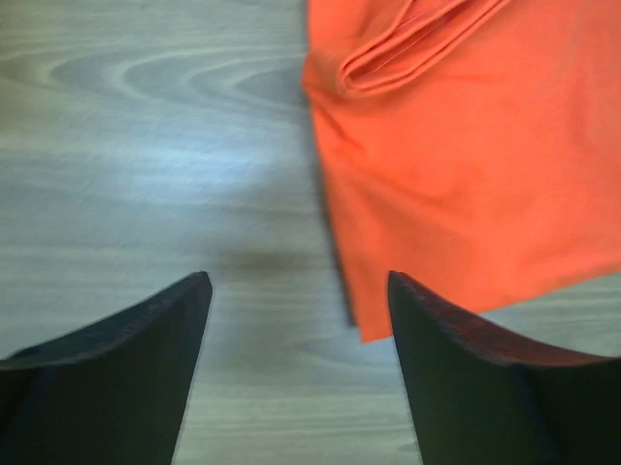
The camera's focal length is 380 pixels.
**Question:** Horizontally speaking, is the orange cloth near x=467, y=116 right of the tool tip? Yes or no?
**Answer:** yes

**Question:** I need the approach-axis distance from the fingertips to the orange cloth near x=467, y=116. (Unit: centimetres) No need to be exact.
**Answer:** Estimated 10 cm.

